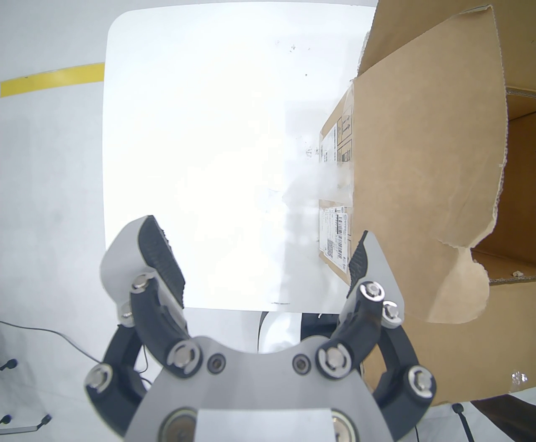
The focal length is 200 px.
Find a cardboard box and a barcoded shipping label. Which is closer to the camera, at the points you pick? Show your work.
Cardboard box: at (429, 114), depth ~ 14.0 cm
Barcoded shipping label: at (333, 221), depth ~ 29.1 cm
Compare the depths: 14.0 < 29.1
Closer to the camera: cardboard box
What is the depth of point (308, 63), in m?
0.360
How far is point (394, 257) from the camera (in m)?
0.168
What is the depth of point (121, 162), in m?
0.388
